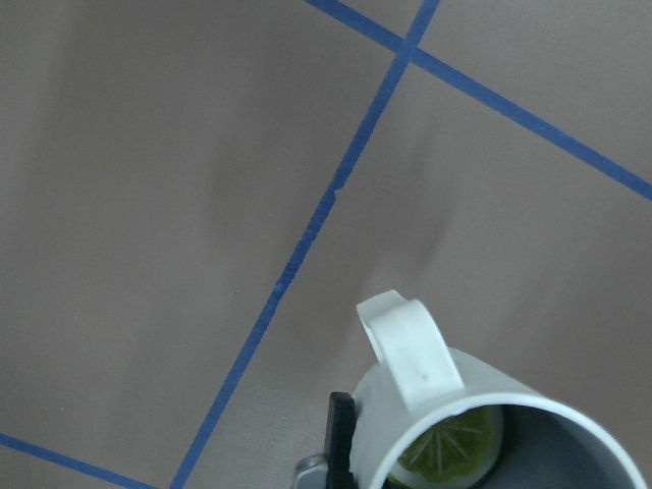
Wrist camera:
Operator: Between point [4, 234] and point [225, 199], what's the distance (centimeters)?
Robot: 15.3 cm or so.
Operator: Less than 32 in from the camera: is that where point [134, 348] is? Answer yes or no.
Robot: Yes.
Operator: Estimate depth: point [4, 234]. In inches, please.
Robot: Around 12.7 in.
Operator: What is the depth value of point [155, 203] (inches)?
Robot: Depth: 12.7 in.
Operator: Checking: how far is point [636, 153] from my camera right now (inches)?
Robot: The depth is 13.2 in.
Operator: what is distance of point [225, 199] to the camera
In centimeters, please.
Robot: Somewhere near 32.6 cm.
